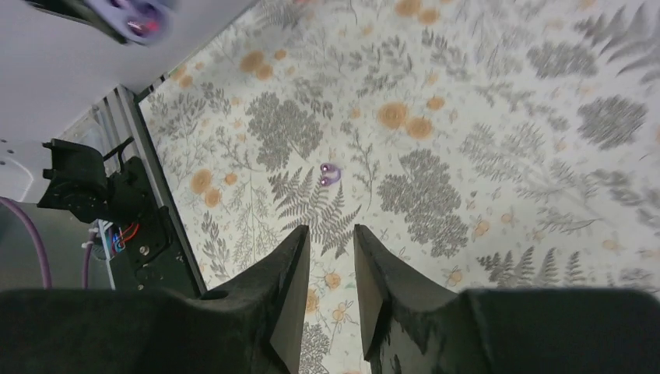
Prompt: Need to know the nearer one: point (597, 270) or point (43, 90).
Response: point (597, 270)

Prompt: camera to point (371, 75) distance pls
Response: ~471mm

Prompt: Point (118, 40) — depth?
Response: ~190mm

Prompt: How much more depth does point (435, 76) have than point (549, 202)?
Response: ~95mm

Prompt: Distance of point (91, 256) from the lens?
Response: ~548mm

